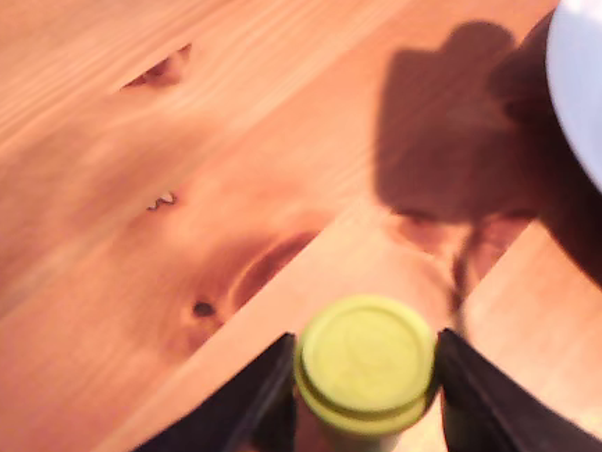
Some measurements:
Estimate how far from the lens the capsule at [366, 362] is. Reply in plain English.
Seen from the camera, the capsule at [366, 362] lies at a depth of 0.122 m.
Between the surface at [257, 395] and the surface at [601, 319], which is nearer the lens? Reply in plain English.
In this photo, of the surface at [601, 319] and the surface at [257, 395], the one closer to the camera is the surface at [257, 395].
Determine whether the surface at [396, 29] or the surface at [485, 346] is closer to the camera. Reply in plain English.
Comparing the surface at [396, 29] and the surface at [485, 346], the smaller distance from the camera belongs to the surface at [485, 346].
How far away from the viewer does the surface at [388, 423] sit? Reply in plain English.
The distance from the camera to the surface at [388, 423] is 0.118 m.
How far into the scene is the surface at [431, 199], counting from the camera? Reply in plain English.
From where the picture was taken, the surface at [431, 199] is about 0.203 m away.
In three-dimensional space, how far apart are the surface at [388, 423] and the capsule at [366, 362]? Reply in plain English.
Measured point to point, the surface at [388, 423] and the capsule at [366, 362] are 0.012 m apart.
